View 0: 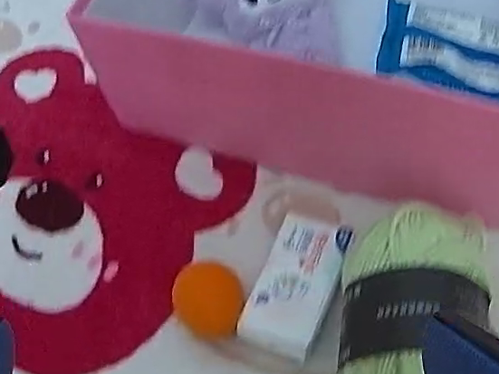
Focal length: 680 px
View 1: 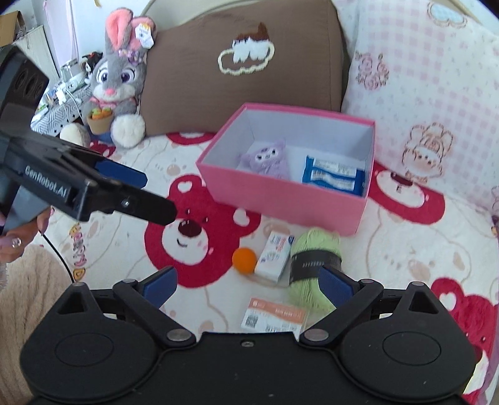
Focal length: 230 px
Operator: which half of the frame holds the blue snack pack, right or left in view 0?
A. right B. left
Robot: A
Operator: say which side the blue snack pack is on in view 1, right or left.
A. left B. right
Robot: B
